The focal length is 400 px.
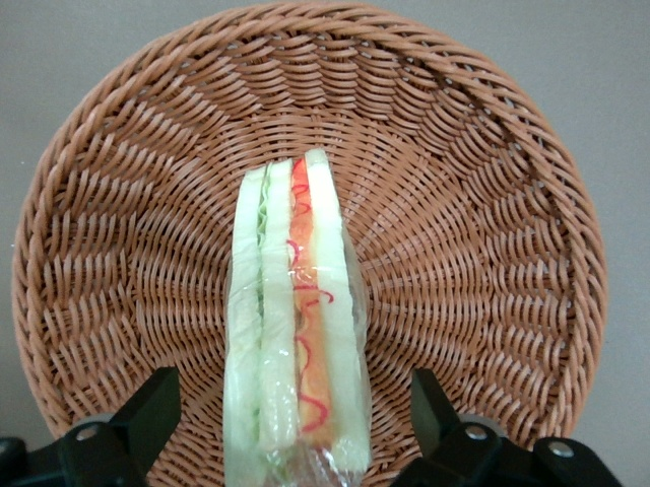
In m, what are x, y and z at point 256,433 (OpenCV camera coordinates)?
(-0.023, 0.059, 0.126)

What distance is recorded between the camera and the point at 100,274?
0.225m

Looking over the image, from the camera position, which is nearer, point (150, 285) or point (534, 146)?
point (534, 146)

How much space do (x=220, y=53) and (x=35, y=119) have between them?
0.142 m

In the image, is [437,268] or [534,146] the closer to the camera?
[534,146]

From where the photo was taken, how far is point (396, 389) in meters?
0.242

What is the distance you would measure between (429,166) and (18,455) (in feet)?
0.692

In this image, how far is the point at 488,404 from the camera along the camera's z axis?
0.731 feet

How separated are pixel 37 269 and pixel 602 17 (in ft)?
1.107

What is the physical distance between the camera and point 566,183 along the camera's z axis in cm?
18.1

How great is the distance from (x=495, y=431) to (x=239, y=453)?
78 millimetres

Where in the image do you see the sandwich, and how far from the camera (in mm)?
(296, 336), 139 mm

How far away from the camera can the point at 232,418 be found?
131 millimetres

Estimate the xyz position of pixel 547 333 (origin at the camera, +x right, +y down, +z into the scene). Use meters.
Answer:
(0.114, 0.044, 0.202)

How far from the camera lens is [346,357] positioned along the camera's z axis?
138 millimetres

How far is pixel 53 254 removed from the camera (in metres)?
0.202

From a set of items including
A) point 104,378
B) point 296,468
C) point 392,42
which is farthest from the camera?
point 104,378

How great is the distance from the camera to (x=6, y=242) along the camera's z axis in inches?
9.86
